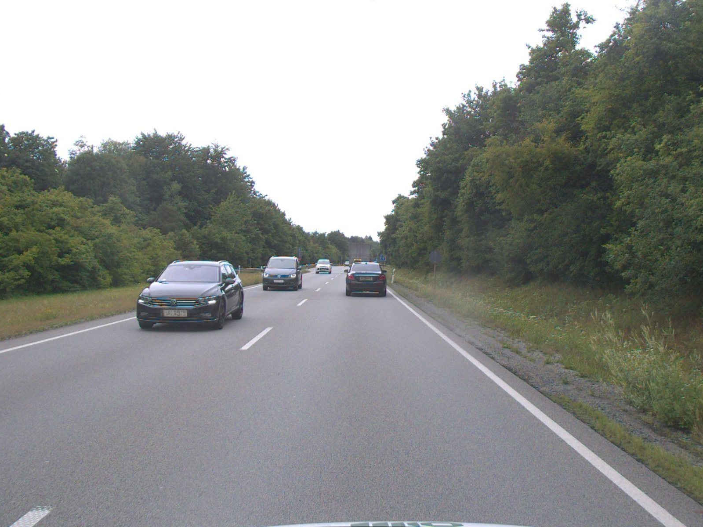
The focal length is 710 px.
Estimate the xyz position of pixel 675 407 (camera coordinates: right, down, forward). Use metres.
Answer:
(3.12, 1.32, 6.78)

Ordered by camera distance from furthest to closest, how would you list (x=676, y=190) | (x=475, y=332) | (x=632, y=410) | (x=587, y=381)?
(x=475, y=332), (x=676, y=190), (x=587, y=381), (x=632, y=410)

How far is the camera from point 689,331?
43.7 ft

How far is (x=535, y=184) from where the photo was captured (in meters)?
19.4

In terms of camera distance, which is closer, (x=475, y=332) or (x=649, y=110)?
(x=475, y=332)

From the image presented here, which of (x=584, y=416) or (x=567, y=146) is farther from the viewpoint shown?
(x=567, y=146)

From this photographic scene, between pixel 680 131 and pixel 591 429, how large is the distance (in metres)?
12.5

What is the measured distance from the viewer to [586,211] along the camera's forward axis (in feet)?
67.0

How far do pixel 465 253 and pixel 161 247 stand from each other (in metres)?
36.7

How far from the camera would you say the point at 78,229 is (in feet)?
154

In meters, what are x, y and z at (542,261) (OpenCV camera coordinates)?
(7.16, -0.07, 26.42)

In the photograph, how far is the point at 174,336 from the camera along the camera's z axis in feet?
46.8

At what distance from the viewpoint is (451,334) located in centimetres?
1501

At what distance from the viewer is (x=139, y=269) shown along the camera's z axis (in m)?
51.4

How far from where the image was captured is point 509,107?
31061 millimetres

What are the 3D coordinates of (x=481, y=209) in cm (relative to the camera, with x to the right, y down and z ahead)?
(693, -274, 3757)

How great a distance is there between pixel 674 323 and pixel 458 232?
104 ft

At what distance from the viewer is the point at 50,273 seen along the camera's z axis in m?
39.4

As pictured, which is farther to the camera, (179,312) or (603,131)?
(603,131)

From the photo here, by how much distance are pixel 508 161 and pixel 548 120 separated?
3.48 meters

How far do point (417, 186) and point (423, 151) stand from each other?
24.5m

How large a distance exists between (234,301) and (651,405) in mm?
11636

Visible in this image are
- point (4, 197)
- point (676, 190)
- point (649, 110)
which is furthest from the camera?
point (4, 197)
